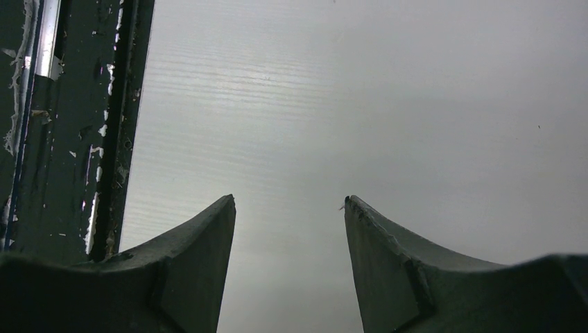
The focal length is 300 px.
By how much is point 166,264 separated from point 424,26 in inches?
10.46

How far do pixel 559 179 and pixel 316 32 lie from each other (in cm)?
23.5

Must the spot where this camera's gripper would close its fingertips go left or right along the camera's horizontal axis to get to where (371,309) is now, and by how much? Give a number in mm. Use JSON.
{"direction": "right", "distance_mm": 28}

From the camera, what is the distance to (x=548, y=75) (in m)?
0.249

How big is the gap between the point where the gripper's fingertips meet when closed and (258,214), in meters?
0.093

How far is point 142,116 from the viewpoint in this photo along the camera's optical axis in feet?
0.779

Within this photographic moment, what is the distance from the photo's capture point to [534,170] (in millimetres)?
246

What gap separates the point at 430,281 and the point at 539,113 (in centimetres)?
27.0

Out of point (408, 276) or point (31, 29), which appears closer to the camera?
point (408, 276)

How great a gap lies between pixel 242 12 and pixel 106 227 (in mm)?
204

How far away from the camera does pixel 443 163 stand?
0.798 feet

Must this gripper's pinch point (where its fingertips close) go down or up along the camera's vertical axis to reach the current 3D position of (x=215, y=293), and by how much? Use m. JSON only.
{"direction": "down", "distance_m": 0.030}

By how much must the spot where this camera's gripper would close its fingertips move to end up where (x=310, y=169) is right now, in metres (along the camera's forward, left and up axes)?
(0.090, -0.016, 0.015)

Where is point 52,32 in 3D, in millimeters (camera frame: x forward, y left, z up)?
(232, 188, 105)

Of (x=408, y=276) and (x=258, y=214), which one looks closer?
(x=408, y=276)

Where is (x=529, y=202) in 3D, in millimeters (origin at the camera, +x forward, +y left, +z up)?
(245, -195, -29)

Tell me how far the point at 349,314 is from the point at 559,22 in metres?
0.299

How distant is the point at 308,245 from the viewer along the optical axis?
237 millimetres

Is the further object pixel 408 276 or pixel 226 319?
pixel 226 319

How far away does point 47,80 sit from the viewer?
0.231 metres

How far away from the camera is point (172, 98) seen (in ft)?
0.782

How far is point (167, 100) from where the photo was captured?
0.782ft

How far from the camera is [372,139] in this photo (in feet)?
0.794

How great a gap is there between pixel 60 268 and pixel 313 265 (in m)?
0.210

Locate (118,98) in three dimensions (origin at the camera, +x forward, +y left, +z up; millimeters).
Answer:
(237, 139, 55)
